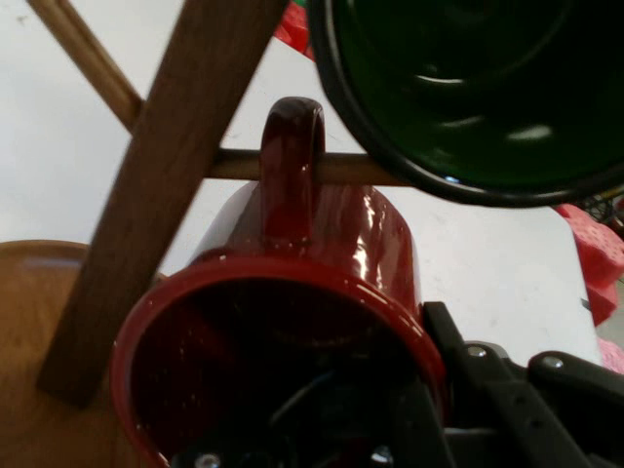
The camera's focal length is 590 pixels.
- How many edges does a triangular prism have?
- A triangular prism has nine edges.
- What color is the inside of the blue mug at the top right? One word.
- Green
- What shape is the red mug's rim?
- Round, like a circle
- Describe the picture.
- A gripper reaches into a dark red mug hanging by its handle from a wooden rack, with a green mug nearby and a white surface behind.
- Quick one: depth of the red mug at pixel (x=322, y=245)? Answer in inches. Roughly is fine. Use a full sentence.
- From the viewpoint of this photo, the red mug at pixel (x=322, y=245) is 5 inches away.
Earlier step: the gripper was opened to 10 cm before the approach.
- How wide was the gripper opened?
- The gripper was opened to 10 cm.
